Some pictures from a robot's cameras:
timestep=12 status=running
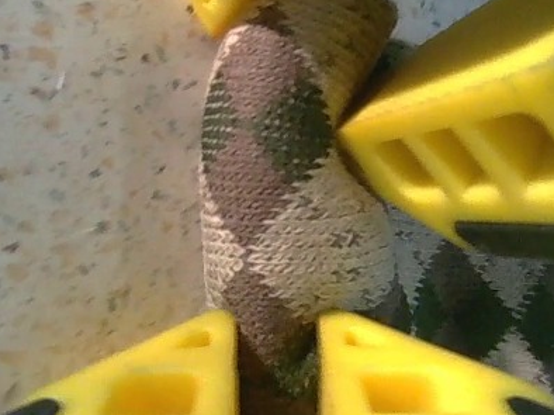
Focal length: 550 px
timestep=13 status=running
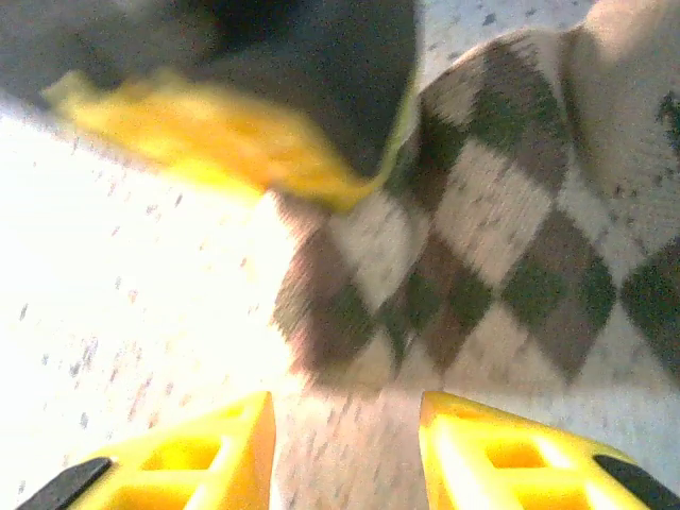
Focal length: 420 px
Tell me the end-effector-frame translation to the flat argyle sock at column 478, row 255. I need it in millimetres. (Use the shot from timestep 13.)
right: 36; up: 23; forward: 33
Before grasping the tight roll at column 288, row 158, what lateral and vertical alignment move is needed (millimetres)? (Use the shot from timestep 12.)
right: 1; up: 31
